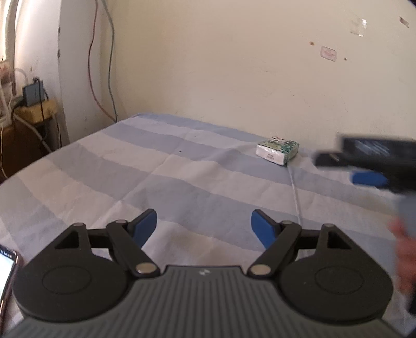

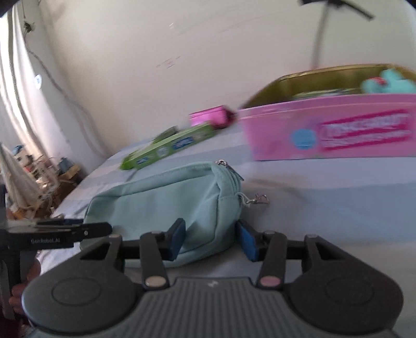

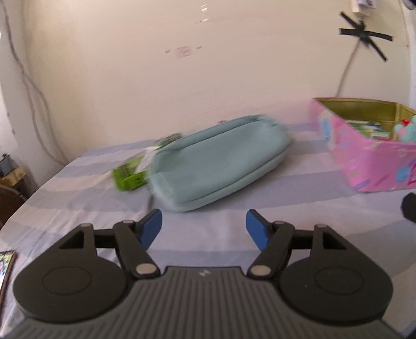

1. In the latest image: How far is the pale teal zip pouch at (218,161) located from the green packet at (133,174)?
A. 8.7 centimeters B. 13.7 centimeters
B
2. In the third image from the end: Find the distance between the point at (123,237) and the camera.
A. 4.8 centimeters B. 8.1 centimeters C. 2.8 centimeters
B
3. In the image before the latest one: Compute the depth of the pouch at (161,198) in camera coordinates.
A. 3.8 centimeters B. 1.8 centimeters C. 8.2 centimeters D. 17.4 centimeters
D
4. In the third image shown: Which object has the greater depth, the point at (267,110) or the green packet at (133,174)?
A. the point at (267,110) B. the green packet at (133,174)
A
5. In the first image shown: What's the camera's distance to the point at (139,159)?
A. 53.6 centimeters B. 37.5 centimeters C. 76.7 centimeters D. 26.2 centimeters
D
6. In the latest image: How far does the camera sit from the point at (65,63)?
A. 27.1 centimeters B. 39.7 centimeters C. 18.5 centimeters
B
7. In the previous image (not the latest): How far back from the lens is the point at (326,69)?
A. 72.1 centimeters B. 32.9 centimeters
B
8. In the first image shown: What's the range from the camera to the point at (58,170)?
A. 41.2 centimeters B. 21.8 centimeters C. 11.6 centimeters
B
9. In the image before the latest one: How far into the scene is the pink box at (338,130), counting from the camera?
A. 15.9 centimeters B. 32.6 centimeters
A
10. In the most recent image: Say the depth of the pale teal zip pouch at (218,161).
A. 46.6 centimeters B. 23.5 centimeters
B
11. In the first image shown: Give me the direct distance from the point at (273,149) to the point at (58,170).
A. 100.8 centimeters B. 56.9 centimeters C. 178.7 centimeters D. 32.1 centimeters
D
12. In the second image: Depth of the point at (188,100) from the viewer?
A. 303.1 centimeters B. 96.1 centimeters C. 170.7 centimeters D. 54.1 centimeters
D
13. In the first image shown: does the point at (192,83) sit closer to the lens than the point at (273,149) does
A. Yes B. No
B
